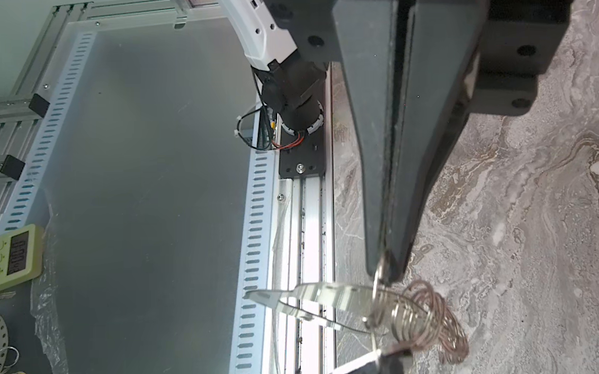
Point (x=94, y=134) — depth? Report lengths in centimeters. 69.7
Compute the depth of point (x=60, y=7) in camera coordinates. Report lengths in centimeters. 89.3
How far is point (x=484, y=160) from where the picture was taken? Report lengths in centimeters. 48.8
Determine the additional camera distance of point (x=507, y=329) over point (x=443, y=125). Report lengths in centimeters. 29.6
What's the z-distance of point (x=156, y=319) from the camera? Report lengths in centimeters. 52.4
